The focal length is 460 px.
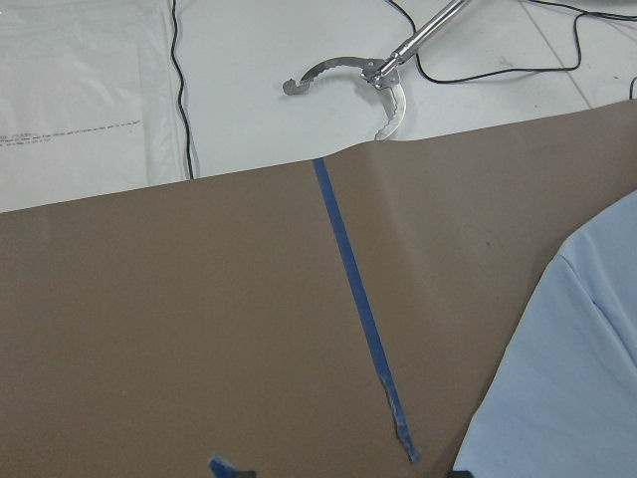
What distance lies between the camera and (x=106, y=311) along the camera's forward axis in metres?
0.35

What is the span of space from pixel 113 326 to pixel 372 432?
0.20m

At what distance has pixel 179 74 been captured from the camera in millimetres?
593

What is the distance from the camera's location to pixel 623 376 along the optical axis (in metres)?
0.35

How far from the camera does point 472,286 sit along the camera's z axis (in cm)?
37.7

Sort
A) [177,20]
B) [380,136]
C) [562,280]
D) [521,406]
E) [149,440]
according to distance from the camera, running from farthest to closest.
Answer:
[177,20] > [380,136] > [562,280] > [521,406] > [149,440]

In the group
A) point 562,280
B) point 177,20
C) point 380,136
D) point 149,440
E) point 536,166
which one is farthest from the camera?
point 177,20

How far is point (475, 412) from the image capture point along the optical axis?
33.4 centimetres

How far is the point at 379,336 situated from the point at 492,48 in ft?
1.64

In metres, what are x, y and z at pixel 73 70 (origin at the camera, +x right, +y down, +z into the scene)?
(-0.310, -0.216, 0.582)

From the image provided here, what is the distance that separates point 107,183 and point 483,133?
400 millimetres

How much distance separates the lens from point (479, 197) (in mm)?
416

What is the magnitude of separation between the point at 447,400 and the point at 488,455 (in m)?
0.04

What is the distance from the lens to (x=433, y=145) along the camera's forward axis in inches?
17.20

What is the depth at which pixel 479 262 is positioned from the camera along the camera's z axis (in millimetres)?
388

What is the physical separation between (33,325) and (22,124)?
0.32 m

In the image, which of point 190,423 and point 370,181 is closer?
point 190,423

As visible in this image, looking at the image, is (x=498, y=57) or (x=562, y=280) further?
(x=498, y=57)

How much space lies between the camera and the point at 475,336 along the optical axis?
35.9 cm

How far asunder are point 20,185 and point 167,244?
0.820 ft

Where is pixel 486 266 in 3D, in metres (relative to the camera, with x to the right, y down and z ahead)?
(0.140, 0.021, 0.387)

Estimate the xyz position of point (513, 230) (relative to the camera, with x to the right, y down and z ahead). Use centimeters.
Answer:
(16.9, -1.0, 40.4)
